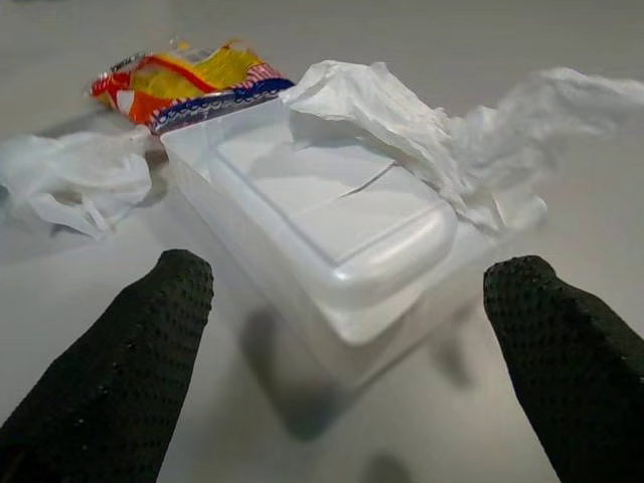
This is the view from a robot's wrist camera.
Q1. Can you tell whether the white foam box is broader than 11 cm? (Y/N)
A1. N

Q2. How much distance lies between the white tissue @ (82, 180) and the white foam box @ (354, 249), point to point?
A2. 12.6 cm

